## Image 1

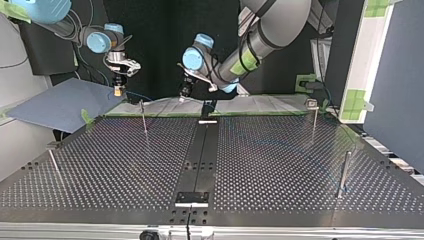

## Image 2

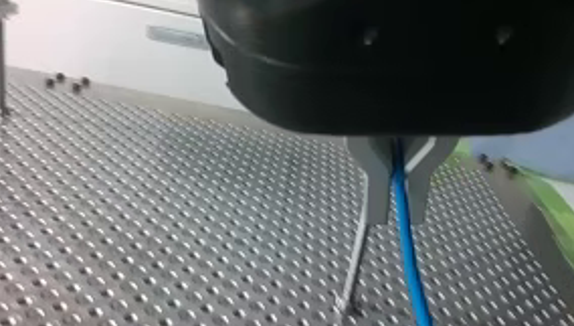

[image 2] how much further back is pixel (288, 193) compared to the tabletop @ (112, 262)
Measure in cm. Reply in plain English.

From the viewpoint, pixel (288, 193) is farther than the tabletop @ (112, 262) by approximately 15.2 centimeters.

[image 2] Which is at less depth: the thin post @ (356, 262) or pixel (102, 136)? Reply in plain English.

Of the two, the thin post @ (356, 262) and pixel (102, 136), the one nearest the camera is the thin post @ (356, 262).

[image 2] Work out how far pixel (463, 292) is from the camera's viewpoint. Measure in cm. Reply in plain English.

The distance between the lens and pixel (463, 292) is 44.9 centimeters.

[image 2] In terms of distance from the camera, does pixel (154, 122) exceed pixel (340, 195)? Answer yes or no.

Yes.

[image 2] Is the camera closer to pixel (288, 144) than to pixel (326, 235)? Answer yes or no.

No.

